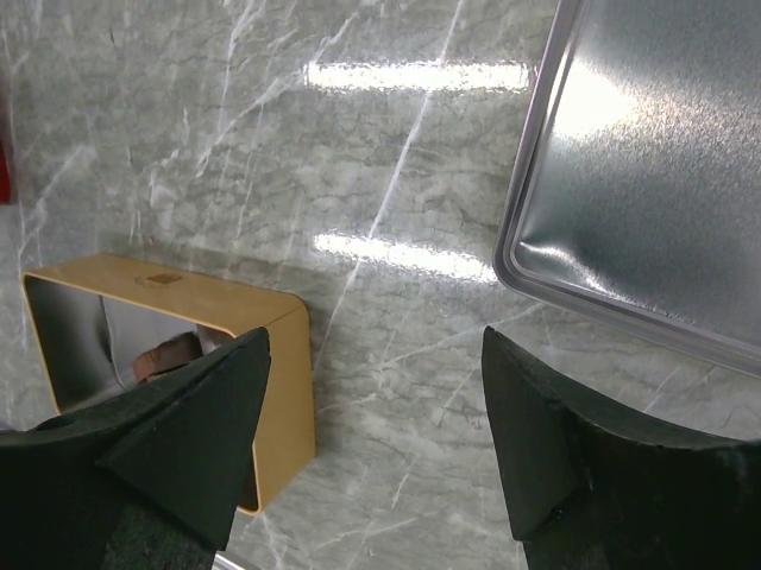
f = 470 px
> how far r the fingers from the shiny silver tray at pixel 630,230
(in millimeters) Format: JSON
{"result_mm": 105}
